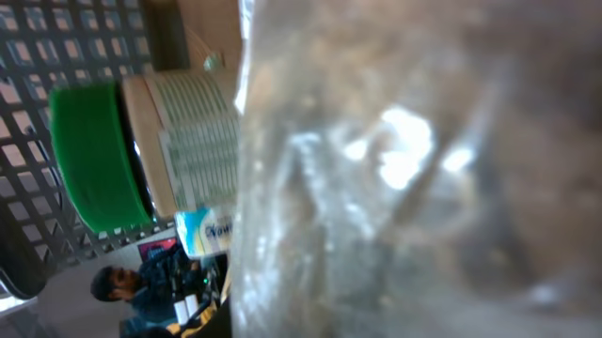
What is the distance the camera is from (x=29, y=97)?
0.326 m

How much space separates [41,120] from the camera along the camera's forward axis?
0.340 m

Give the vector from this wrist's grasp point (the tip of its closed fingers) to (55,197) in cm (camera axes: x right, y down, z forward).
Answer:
(-30.6, 0.3, 28.5)

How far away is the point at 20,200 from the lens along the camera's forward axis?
36.2 cm

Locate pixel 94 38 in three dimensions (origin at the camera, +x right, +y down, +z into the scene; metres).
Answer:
(-0.225, -0.143, 0.334)

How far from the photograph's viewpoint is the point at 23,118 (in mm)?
331

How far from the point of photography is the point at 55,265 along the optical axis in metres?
0.424

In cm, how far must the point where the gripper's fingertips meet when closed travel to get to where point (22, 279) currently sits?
48.5

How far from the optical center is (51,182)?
1.216 feet

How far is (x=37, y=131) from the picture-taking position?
0.342 metres

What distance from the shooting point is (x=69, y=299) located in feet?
8.451

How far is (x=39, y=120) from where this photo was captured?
0.339 meters

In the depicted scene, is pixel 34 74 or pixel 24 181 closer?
pixel 34 74

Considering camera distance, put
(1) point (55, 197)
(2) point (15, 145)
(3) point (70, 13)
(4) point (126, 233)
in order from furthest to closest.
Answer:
(4) point (126, 233) → (1) point (55, 197) → (2) point (15, 145) → (3) point (70, 13)

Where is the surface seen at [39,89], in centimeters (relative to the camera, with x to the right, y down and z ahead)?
(-28.1, -8.5, 32.8)

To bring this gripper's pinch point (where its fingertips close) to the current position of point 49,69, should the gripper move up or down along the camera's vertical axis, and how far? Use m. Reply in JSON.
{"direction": "up", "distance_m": 0.140}

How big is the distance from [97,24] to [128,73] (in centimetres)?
5.7

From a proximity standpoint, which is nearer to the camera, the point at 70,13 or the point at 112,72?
the point at 70,13

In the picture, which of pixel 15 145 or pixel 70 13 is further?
pixel 15 145

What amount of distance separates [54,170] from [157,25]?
8.50 inches

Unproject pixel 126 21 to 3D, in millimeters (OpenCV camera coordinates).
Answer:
(-195, -167, 343)

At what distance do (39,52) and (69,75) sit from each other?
3.2cm

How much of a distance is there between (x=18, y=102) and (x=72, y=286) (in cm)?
307.2

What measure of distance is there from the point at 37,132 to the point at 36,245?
0.160 meters

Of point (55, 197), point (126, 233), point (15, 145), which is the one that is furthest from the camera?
point (126, 233)

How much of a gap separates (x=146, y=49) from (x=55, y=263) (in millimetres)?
323
